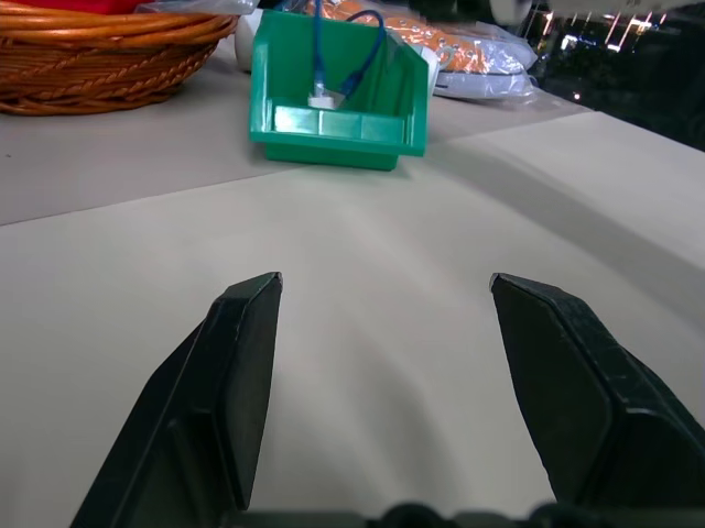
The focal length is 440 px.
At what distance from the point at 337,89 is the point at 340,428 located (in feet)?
0.968

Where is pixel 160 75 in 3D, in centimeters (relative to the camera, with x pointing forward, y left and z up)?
(33.8, 15.1, 15.0)

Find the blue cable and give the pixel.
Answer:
(371, 58)

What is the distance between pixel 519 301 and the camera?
9.0cm

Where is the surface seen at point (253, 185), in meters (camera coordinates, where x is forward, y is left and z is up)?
(0.286, 0.065, 0.053)

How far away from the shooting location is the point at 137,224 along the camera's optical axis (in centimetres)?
23.2

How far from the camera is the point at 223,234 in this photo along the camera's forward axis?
0.236 meters

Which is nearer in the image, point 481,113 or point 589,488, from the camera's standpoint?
point 589,488

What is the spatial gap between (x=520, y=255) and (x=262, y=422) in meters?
0.220

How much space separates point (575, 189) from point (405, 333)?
24.6 cm

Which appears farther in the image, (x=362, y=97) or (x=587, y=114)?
(x=587, y=114)

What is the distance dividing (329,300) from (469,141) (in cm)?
28.3

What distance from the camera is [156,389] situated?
0.212ft

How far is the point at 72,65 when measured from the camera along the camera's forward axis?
292 millimetres

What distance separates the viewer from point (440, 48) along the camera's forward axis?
47.6 cm

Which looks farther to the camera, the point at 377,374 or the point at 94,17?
the point at 94,17

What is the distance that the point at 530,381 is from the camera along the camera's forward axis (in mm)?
83

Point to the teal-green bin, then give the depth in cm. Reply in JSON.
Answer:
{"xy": [329, 122], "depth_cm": 29.6}

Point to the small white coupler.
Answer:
(323, 101)

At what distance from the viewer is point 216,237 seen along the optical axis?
0.766 feet
